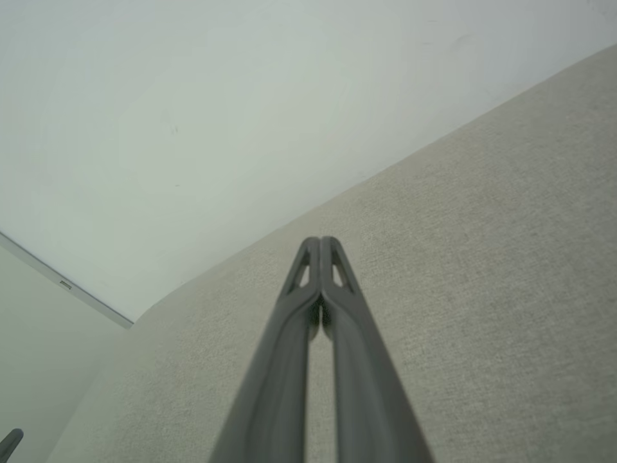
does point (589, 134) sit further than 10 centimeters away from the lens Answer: yes
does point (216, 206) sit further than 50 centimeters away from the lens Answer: yes
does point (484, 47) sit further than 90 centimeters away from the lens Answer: no
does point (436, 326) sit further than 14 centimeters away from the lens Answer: yes
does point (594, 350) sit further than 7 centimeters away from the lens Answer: yes
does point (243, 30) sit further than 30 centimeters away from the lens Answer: yes
